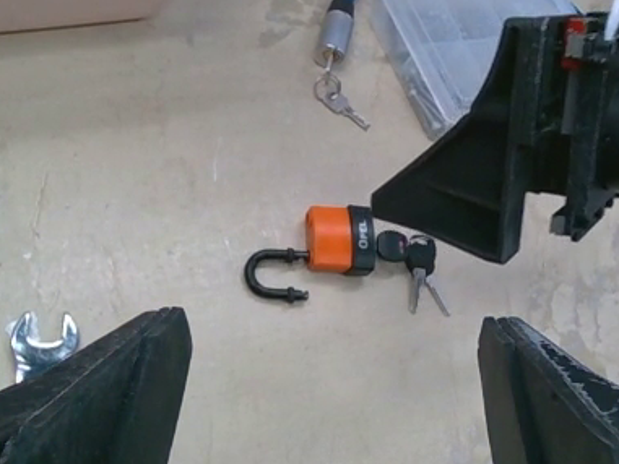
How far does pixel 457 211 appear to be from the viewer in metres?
0.308

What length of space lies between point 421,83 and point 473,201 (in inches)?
10.07

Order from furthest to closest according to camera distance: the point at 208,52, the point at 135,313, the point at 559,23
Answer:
1. the point at 208,52
2. the point at 135,313
3. the point at 559,23

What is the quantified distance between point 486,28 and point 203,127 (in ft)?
0.848

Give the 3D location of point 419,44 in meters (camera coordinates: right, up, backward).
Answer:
(0.087, 0.147, -0.536)

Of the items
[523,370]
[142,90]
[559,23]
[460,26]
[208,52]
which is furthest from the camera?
[460,26]

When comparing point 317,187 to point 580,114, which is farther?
point 317,187

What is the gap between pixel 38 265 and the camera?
1.316 feet

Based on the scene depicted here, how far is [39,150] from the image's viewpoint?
1.412 ft

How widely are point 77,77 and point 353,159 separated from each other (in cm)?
19.5

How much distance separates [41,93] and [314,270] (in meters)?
0.203

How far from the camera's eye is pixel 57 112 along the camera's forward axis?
0.445 meters

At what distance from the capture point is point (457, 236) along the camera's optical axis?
310 mm

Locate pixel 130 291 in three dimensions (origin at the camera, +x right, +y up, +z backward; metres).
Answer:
(-0.102, -0.034, -0.414)

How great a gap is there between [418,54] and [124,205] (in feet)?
0.827

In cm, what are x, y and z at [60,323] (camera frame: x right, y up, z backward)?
(-13.4, -4.9, -39.2)

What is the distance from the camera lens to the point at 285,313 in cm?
44.1

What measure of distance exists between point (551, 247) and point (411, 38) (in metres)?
0.200

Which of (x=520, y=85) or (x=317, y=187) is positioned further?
(x=317, y=187)

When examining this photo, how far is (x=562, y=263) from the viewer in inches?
21.43

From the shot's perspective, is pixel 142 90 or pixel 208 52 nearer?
pixel 142 90

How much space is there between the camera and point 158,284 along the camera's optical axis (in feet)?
1.380

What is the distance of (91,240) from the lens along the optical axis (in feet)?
1.372
